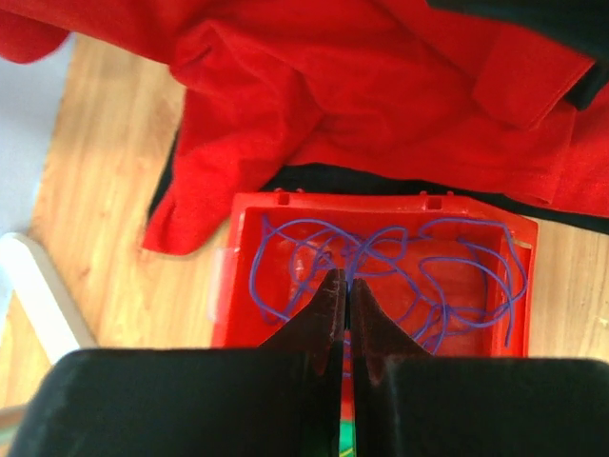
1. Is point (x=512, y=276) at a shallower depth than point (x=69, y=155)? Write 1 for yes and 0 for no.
1
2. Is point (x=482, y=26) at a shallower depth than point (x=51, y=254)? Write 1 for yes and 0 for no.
1
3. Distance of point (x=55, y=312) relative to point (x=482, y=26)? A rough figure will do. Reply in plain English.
Approximately 408 mm.
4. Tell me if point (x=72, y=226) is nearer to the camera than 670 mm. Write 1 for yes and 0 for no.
1
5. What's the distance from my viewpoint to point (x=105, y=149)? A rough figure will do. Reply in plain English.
Its depth is about 426 mm.
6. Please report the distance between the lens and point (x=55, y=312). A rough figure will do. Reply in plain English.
Somewhere near 387 mm.
